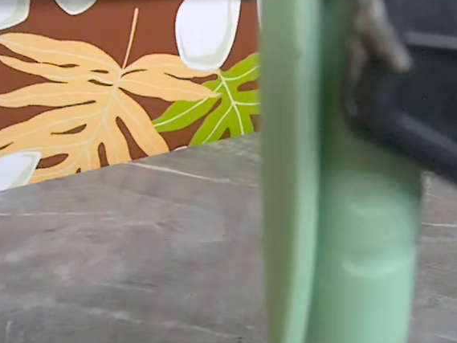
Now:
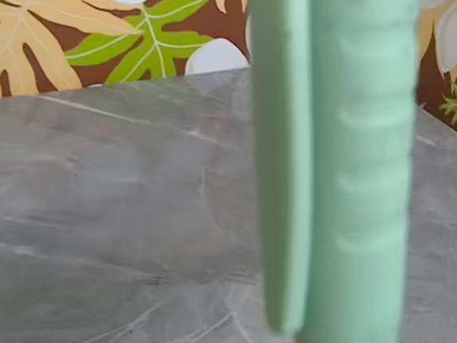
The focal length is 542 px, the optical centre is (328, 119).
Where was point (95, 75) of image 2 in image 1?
[180, 138]
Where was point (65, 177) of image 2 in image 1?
[156, 241]
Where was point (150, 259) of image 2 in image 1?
[233, 320]
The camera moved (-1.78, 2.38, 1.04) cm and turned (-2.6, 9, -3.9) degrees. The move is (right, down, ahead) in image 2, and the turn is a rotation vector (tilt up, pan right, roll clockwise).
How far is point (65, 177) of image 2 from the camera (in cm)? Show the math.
Same point in image 1: (156, 241)
Lens distortion: small, but non-square pixels can throw off triangulation
Depth ≈ 47.7 cm
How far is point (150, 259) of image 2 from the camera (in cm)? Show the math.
Same point in image 1: (233, 320)
Lens distortion: small, but non-square pixels can throw off triangulation
Depth ≈ 42.5 cm
